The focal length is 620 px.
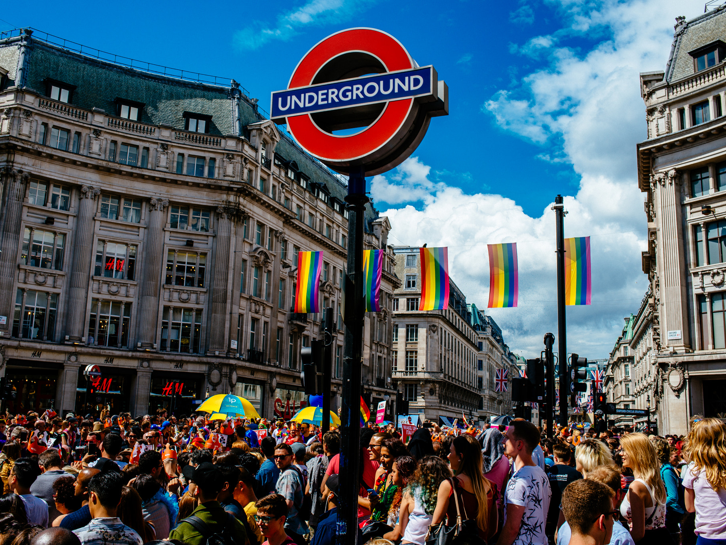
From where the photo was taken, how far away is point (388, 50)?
5.05 metres

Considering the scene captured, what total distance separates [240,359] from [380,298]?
26.4 m

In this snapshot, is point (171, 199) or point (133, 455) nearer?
point (133, 455)

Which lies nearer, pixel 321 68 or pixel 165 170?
pixel 321 68

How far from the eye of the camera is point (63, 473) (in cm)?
660

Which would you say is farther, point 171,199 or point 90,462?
point 171,199

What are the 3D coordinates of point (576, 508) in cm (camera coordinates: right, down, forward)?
(134, 148, 392)

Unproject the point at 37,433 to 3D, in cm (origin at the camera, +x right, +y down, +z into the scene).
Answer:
(-759, 376, 1422)

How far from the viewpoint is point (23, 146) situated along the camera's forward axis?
37.4 m

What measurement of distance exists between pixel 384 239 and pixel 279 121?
2549 inches

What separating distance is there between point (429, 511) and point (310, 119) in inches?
140

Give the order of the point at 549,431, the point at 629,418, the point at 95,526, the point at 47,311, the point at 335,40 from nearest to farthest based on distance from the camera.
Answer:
the point at 95,526, the point at 335,40, the point at 549,431, the point at 47,311, the point at 629,418

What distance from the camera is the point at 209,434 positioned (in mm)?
16454

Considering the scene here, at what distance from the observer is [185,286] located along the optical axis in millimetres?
42345

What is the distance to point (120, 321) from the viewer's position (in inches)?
1589

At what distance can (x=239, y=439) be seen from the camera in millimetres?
12732

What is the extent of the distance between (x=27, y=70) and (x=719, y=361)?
44.5m

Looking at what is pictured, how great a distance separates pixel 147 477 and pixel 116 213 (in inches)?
1529

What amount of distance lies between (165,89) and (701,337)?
39.1 meters

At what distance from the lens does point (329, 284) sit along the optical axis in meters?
56.7

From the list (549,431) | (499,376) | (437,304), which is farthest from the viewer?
(499,376)

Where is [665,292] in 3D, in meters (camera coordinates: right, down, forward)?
(15.98, 1.03, 33.02)

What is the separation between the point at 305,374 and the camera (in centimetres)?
1193
